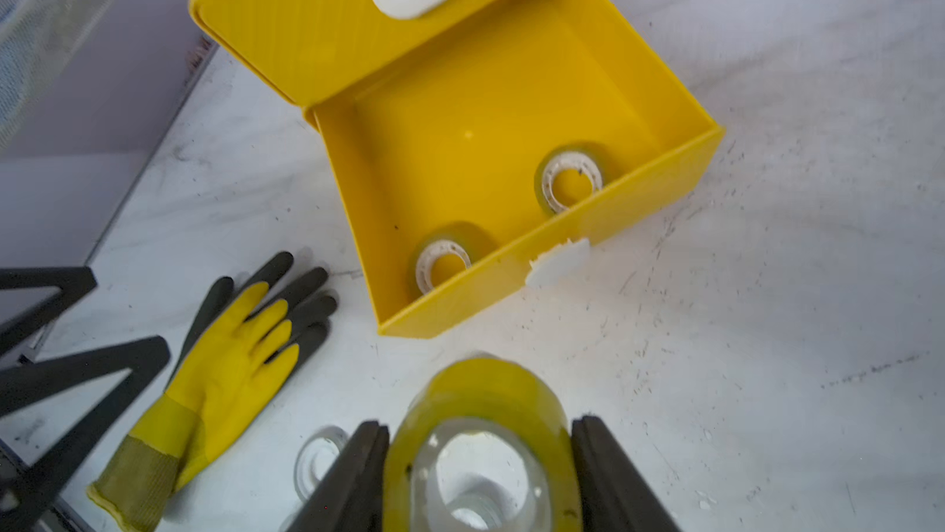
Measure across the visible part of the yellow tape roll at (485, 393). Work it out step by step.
Real size ~ 3.9 cm
Edge pixels: (384, 466), (573, 466)
Apparent size = 573 - 384 = 189 px
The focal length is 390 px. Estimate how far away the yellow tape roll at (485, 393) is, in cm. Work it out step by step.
Distance from the camera = focal length * real size / apparent size = 390 * 3.9 / 189 = 8.0 cm
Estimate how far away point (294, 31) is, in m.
0.200
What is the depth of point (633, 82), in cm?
23.3
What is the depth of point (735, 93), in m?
0.320
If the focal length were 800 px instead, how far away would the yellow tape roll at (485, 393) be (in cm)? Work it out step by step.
Distance from the camera = focal length * real size / apparent size = 800 * 3.9 / 189 = 16.5 cm
